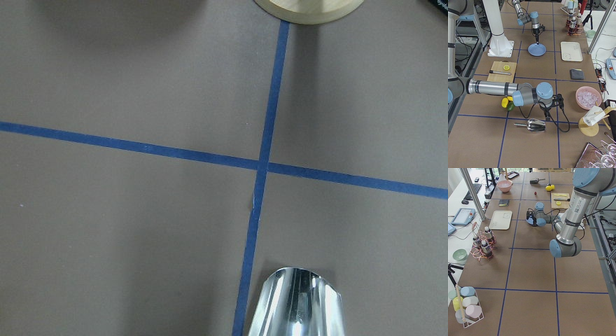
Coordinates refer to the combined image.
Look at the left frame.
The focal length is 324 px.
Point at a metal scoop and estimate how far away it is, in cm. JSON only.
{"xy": [297, 304], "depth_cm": 30.4}
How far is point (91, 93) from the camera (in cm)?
35.0
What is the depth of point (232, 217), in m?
0.330
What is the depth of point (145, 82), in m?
0.349
